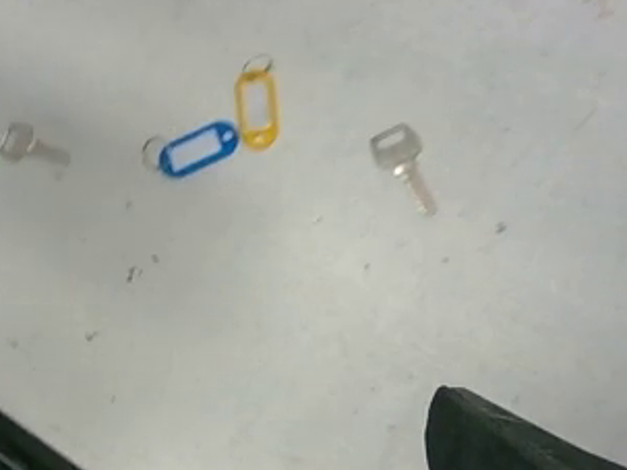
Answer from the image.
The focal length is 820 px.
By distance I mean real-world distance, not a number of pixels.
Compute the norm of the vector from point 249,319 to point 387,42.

Between point 249,319 and point 387,42, the distance is 6.8 inches.

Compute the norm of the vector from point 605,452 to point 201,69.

Between point 605,452 and point 201,69, the distance is 11.8 inches.

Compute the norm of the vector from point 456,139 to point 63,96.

Between point 456,139 and point 63,96, the distance is 9.4 inches.

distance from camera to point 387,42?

From where the picture was taken, point 387,42 is about 18.5 inches away.

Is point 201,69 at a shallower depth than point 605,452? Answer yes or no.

no

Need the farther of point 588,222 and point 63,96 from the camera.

Comparing how far point 588,222 and point 63,96 are from the camera, the farther is point 63,96.

